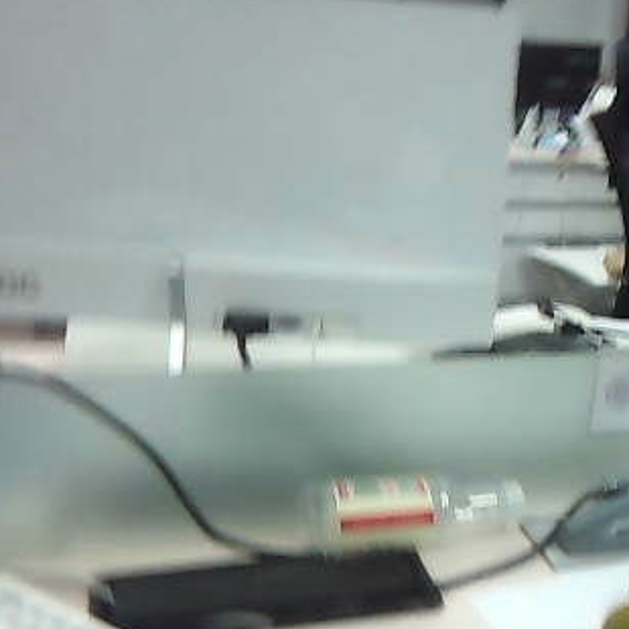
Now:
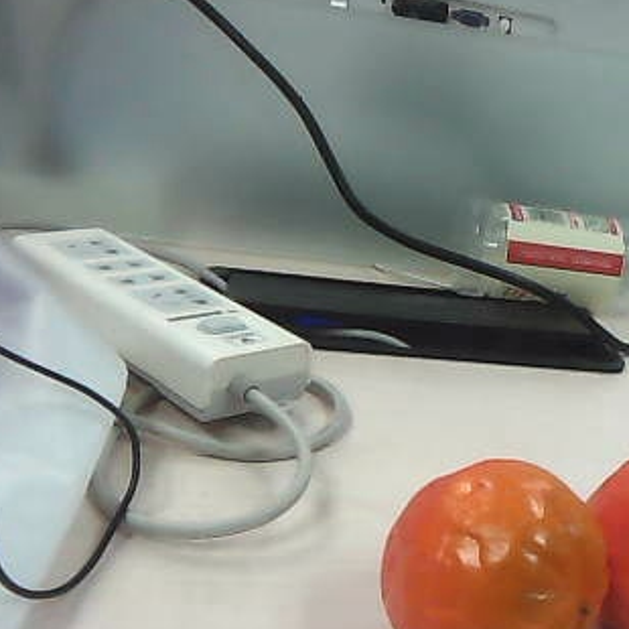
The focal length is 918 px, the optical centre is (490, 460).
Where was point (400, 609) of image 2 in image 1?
out of view
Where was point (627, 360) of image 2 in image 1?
[447, 595]
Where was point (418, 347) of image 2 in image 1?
[277, 618]
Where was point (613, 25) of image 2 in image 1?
[403, 310]
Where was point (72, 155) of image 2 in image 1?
out of view
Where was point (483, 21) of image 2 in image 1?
[300, 322]
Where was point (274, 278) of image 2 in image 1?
[153, 582]
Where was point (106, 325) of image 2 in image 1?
out of view
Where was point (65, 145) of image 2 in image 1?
out of view
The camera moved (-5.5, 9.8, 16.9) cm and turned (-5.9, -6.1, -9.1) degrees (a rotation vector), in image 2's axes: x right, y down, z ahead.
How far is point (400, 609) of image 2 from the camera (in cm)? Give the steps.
Match in image 1: out of view, so can't triangulate
Depth by eye ≈ 29.5 cm
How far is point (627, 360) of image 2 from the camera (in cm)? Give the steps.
Match in image 1: (447, 595)
Lens distortion: small
Corrected for the turn = (447, 595) rotated by (5.9, 6.1, 9.1) degrees = (531, 499)
Shift in y = 499 − 360 = 139 px
Pixels from centre = 499 − 460 = 39 px
Depth = (focal length × move down − pixels from centre × move ahead) ÷ shift = (918 × 9.8 − 39 × 16.9) ÷ 139 = (8996.4 − 659.1) ÷ 139 = 8337.3 ÷ 139 = 60.0 cm
